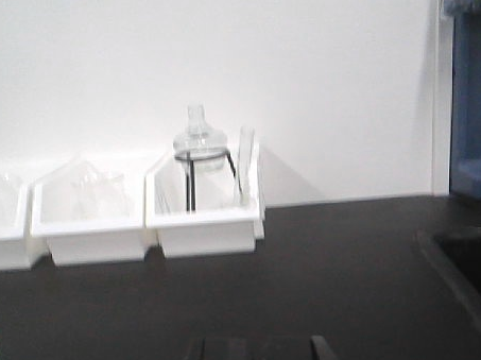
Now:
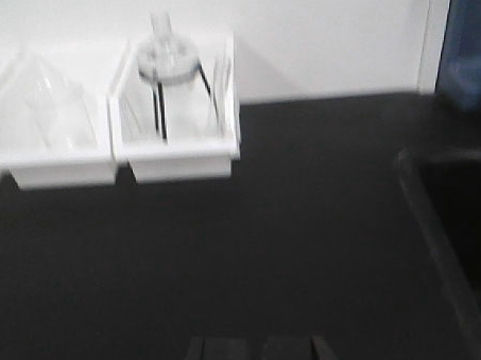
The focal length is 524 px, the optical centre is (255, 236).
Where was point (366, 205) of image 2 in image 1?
[388, 266]
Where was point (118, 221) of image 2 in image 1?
[143, 282]
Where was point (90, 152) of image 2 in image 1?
[124, 221]
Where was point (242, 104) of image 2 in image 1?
[268, 207]
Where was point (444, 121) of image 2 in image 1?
[460, 211]
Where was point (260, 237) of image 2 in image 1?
[282, 289]
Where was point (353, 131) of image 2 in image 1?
[372, 219]
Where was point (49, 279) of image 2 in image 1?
[69, 323]
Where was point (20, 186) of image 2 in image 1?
[56, 262]
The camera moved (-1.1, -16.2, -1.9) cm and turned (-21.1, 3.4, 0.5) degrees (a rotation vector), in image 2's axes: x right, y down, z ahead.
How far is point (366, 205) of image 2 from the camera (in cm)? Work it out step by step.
In image 1: (388, 266)
Lens distortion: small
With the camera's turn undone = (388, 266) rotated by (21.1, -3.4, -0.5) degrees = (360, 67)
Shift in y = 67 − 205 = -138 px
Pixels from centre = 67 − 236 = -169 px
Depth = (focal length × move down − pixels from centre × move ahead) / shift = (524 × (-16.2) − (-169) × (-1.9)) / (-138) = (-8488.8 − 321.1) / (-138) = -8809.9 / (-138) = 63.8 cm
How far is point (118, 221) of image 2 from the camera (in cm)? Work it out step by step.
In image 1: (143, 282)
Lens distortion: small
With the camera's turn undone = (143, 282) rotated by (21.1, -3.4, -0.5) degrees = (104, 85)
Shift in y = 85 − 221 = -136 px
Pixels from centre = 85 − 236 = -151 px
Depth = (focal length × move down − pixels from centre × move ahead) / shift = (524 × (-16.2) − (-151) × (-1.9)) / (-136) = (-8488.8 − 286.9) / (-136) = -8775.7 / (-136) = 64.5 cm
